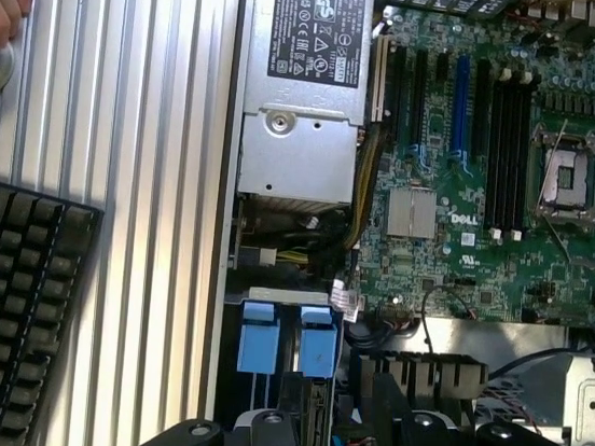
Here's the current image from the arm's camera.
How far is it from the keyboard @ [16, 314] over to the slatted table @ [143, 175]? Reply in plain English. approx 0.151m
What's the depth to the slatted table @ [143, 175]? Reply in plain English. The slatted table @ [143, 175] sits about 0.384m away.
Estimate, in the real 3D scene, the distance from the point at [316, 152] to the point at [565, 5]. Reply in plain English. It's about 0.329m.
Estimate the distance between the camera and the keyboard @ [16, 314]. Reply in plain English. About 0.337m.
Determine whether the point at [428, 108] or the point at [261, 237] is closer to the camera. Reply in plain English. The point at [261, 237] is closer to the camera.
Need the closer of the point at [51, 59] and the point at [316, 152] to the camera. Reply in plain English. The point at [316, 152], by the look of it.
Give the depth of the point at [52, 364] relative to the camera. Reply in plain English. About 0.350m.
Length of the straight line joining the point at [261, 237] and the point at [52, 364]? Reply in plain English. I get 0.215m.
